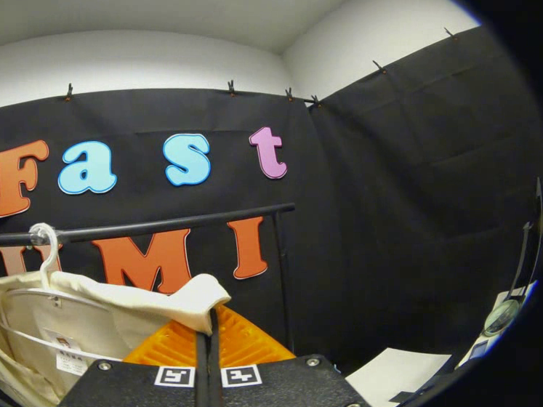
Tell me which of the spot at pixel (71,100) and the spot at pixel (49,49) sits nearer to the lens. The spot at pixel (71,100)
What's the distance between the spot at pixel (326,245) and the spot at pixel (119,113) in mm? Spell it out. One thousand two hundred eight millimetres
What's the depth of the spot at pixel (325,89) in this frame in mm? Spell it out. One thousand eight hundred eighty-two millimetres
What is the distance between the camera and the spot at pixel (119,113) in mm? Spell it out. Seven hundred forty-seven millimetres
What's the camera's distance to the spot at pixel (326,245) in mm? Spell it out. One thousand one hundred seventy-eight millimetres
